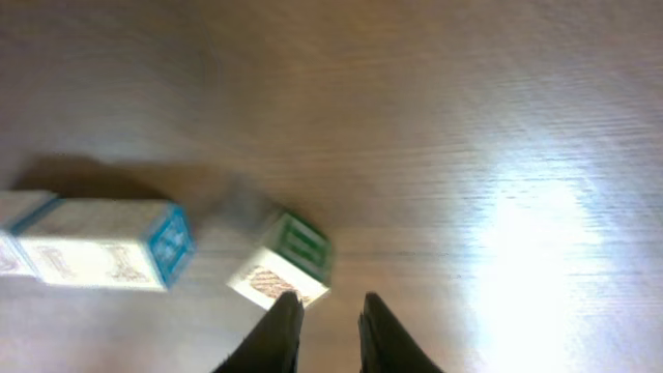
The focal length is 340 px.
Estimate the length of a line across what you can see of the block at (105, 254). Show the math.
Real span ≈ 4.0 cm
Opposite edges: (104, 286), (107, 200)
Apparent span = √((107 - 104)² + (286 - 200)²) = 86 px
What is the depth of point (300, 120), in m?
0.14
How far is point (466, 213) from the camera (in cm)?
14.9
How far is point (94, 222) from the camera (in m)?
0.15
